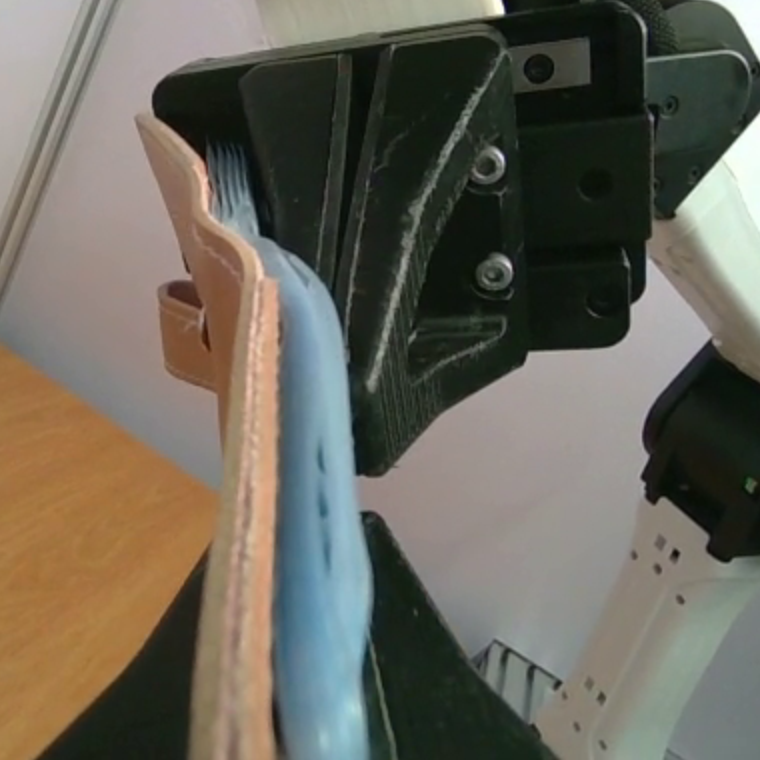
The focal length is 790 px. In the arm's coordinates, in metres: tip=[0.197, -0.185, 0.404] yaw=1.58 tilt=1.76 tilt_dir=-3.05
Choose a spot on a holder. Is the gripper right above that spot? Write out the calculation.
Holder: at (247, 405)
Spot straight below the gripper: below the image
Offset right in the image ≈ -0.015 m
Offset up in the image ≈ -0.015 m (measured parallel to the ground, though from here the point appears above the landing spot)
Image right, in the arm's axes = (cos(yaw), sin(yaw)) = (cos(1.58), sin(1.58)) = (-0.009, 1.000)
Image up, in the arm's axes = (-sin(yaw), cos(yaw)) = (-1.000, -0.009)
Move = offset right × image right + offset up × image up = -0.015 × (-0.009, 1.000) + (-0.015) × (-1.000, -0.009) = (0.015, -0.015) m
Target = tip + move = (0.197, -0.185) + (0.015, -0.015) = (0.212, -0.200) m
Distance to move = √(0.015² + (-0.015)²) = 0.021 m
Lined up (within 0.02 m)? 0.021 ≥ 0.02, so no
